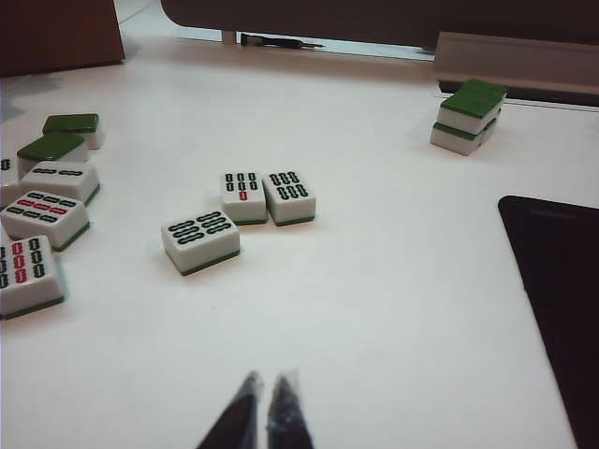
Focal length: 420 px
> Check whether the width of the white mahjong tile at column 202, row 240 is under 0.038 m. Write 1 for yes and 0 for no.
0
